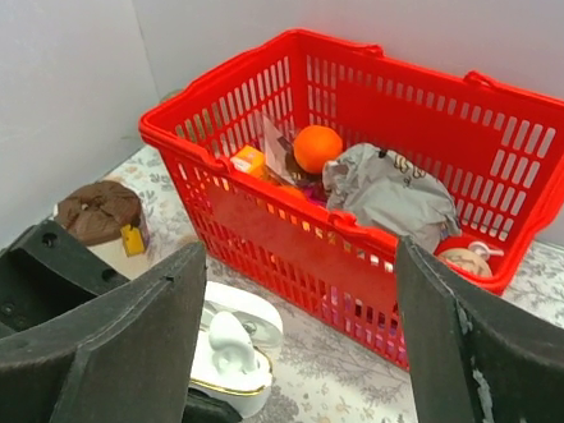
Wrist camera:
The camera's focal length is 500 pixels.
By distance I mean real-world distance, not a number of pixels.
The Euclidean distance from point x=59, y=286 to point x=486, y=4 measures 57.2 centimetres.
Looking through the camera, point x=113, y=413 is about 8.1 centimetres away.
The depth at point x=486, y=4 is 58.7 centimetres.
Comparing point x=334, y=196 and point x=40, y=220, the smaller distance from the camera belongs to point x=334, y=196.
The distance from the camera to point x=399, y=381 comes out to 59.3 centimetres.
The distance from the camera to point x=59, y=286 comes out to 24.1 centimetres.
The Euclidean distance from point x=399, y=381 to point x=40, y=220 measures 66.6 centimetres.
